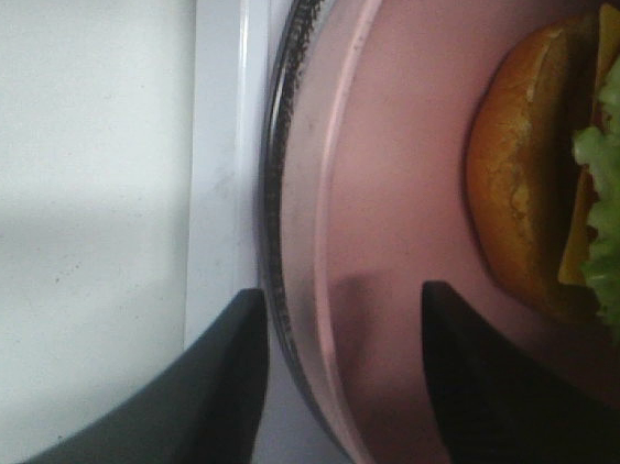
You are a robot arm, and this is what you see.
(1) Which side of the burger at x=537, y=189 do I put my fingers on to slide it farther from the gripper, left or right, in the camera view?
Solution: left
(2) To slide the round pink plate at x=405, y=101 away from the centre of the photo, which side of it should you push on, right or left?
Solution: left
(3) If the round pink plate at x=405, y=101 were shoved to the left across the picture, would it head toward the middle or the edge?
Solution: the middle
